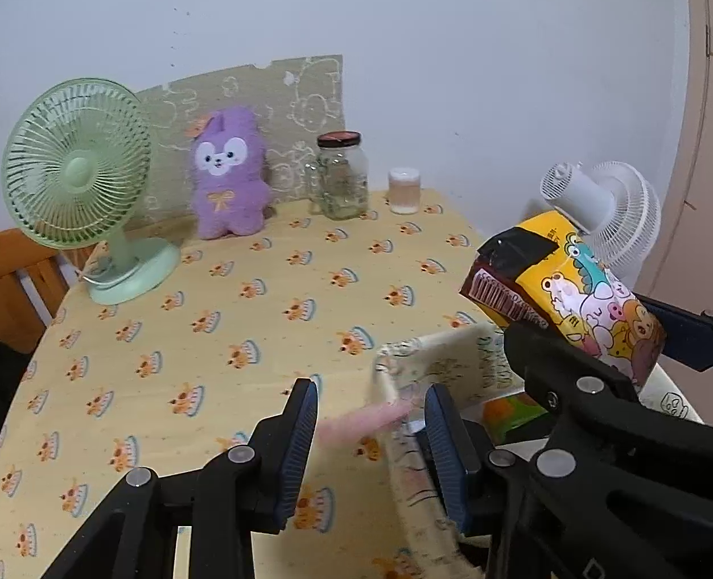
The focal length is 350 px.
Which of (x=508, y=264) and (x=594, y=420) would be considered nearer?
(x=594, y=420)

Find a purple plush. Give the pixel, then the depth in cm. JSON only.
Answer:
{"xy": [228, 175], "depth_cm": 51.1}

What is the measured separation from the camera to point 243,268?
0.479 m

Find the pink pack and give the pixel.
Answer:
(365, 418)

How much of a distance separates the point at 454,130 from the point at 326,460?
63.7 centimetres

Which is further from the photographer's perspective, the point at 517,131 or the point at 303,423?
the point at 517,131

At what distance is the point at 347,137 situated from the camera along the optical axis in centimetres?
50.9

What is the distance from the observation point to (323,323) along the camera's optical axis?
0.380 m

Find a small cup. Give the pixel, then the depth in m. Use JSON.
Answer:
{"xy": [404, 189], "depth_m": 0.568}

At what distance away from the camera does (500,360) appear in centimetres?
23.8

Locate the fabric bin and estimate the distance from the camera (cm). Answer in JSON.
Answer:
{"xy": [421, 471], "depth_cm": 14.7}

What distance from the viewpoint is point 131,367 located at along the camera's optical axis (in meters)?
0.334

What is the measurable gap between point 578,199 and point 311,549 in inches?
27.28

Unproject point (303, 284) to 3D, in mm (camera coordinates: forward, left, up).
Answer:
(439, 67, 6)

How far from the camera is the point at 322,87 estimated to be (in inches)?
21.57

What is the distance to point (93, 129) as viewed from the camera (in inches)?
11.25

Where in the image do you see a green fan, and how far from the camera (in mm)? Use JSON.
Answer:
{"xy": [80, 175], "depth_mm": 290}

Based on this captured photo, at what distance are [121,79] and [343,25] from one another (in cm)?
41.0

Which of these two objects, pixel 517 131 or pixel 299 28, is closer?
pixel 299 28

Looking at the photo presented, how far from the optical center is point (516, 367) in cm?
10.5

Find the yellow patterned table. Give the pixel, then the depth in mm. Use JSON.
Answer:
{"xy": [228, 311], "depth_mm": 403}

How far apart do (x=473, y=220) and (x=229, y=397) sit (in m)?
0.661

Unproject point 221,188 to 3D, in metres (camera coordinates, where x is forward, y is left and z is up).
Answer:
(0.515, 0.216, 0.161)
